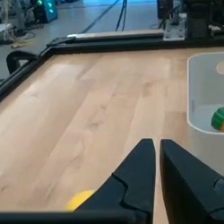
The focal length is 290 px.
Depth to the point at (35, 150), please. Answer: 38.8 centimetres
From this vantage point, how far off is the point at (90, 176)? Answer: 33.0 centimetres
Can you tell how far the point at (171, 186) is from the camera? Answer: 8.7 centimetres
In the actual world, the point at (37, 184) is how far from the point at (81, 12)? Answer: 429.6 centimetres
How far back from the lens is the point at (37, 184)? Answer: 33.3 centimetres
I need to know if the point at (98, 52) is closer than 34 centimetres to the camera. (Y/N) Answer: N
